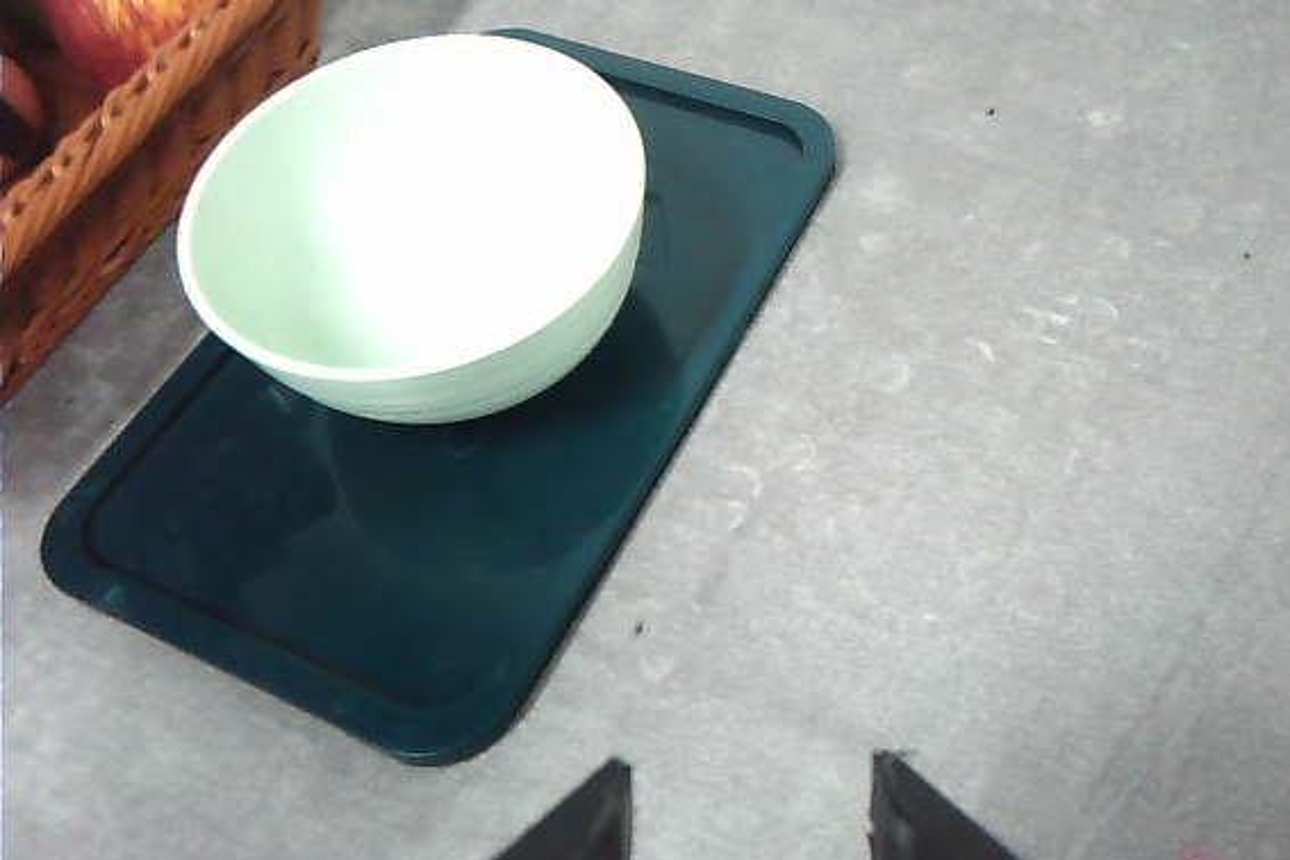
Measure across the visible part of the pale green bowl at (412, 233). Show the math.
True span ≈ 12.8 cm
Opposite edges: (185, 209), (638, 244)
Span in pixels = √((638 − 185)² + (244 − 209)²) = 454 px
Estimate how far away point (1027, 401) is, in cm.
32.4
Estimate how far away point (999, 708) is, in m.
0.28
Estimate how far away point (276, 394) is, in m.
0.34
